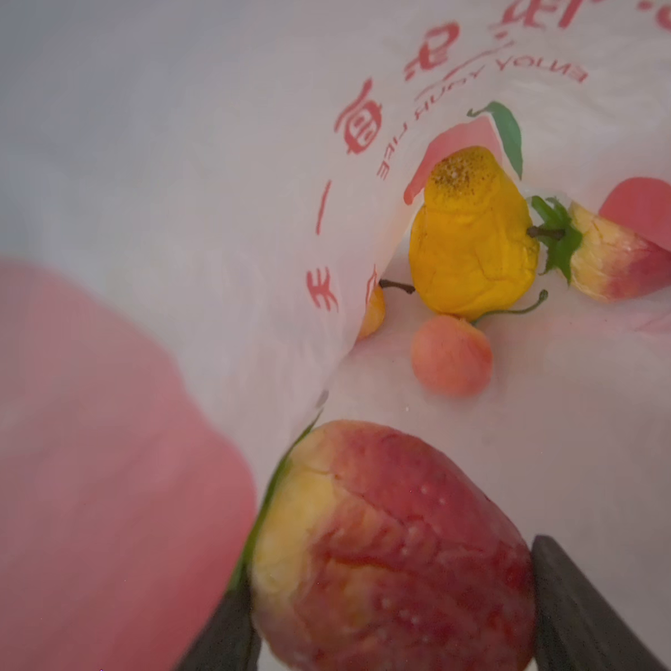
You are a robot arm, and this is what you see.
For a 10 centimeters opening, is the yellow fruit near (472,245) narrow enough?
Yes

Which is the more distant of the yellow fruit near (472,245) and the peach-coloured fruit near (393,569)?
The yellow fruit

